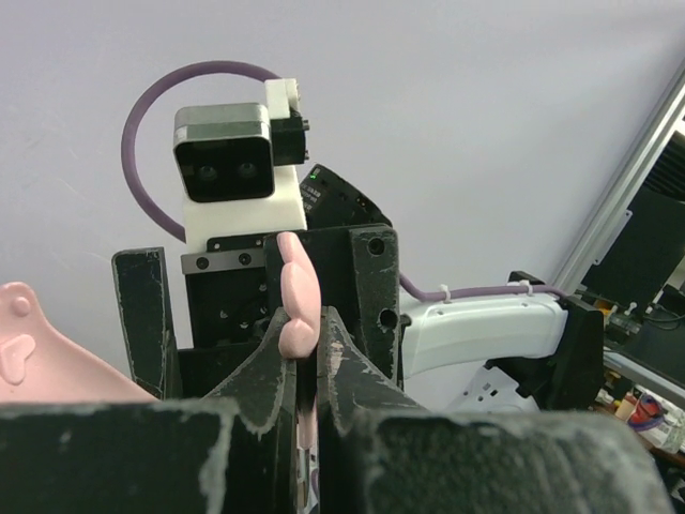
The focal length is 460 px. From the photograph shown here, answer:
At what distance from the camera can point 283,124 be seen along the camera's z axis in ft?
0.664

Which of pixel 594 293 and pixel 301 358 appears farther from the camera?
pixel 594 293

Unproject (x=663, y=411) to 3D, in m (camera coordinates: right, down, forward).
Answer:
(1.570, 0.760, 2.341)

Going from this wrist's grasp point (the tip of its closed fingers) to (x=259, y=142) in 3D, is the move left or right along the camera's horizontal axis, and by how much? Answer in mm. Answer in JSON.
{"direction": "left", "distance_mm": 25}

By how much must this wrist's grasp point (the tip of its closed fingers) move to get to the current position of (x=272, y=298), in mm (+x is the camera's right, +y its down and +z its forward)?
(-22, 0, 67)

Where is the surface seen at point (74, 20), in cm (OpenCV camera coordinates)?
(-36.8, -32.4, 60.9)

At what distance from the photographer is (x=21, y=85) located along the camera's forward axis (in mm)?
613

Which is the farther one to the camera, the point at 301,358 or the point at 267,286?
the point at 267,286

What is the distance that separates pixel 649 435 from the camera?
2372mm

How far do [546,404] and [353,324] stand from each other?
0.319 metres

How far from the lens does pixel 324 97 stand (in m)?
0.673

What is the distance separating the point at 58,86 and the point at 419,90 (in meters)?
0.514

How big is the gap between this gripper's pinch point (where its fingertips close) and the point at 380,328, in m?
0.059

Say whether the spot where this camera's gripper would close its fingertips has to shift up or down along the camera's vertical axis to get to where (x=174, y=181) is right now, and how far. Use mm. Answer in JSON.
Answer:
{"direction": "up", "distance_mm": 130}

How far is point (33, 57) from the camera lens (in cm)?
60.9

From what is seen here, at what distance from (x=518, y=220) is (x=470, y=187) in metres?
0.098

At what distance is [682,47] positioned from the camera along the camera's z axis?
2.422ft

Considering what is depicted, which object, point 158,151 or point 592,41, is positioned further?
point 592,41

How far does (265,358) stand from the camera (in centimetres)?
9.9

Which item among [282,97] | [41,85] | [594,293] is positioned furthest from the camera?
[594,293]

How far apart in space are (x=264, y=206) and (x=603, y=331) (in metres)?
0.353

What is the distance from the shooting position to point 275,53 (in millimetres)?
653

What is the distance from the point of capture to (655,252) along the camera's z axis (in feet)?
2.782

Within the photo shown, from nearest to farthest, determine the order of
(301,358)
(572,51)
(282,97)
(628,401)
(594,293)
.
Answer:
1. (301,358)
2. (282,97)
3. (572,51)
4. (594,293)
5. (628,401)

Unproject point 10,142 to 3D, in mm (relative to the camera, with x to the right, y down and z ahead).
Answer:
(-471, -162, 624)

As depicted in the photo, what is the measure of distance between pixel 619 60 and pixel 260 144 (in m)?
0.742

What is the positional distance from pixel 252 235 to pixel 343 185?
8.6 centimetres
